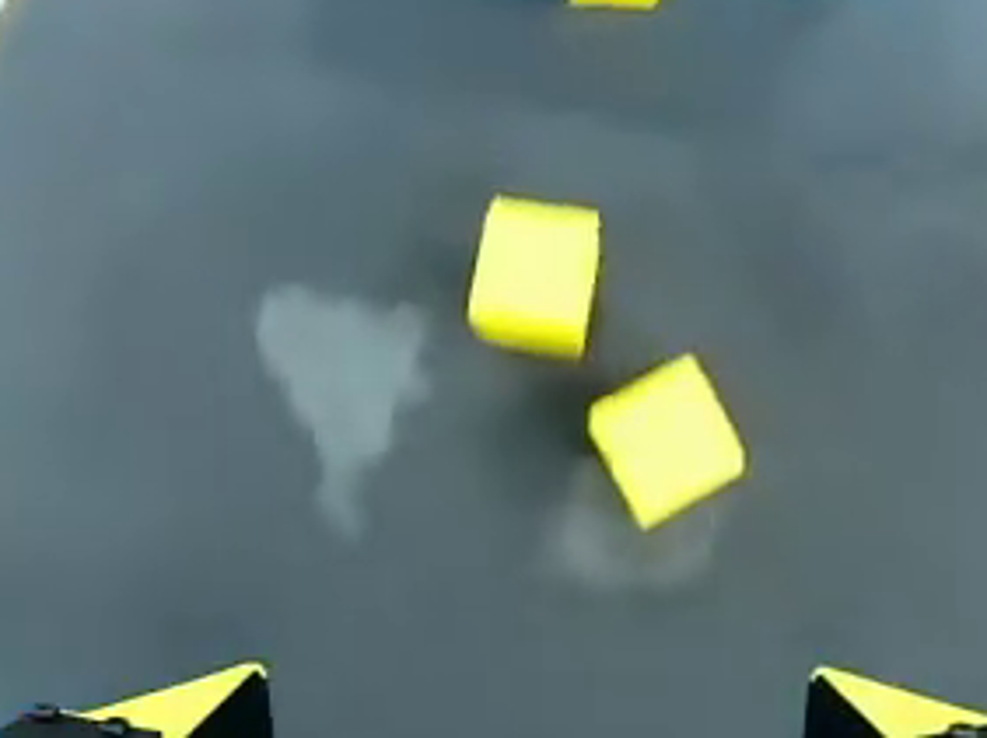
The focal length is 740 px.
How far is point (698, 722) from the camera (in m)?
0.203
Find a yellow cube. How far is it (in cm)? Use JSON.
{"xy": [666, 445], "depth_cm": 18.4}
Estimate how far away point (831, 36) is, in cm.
22.4
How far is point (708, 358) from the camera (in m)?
0.216
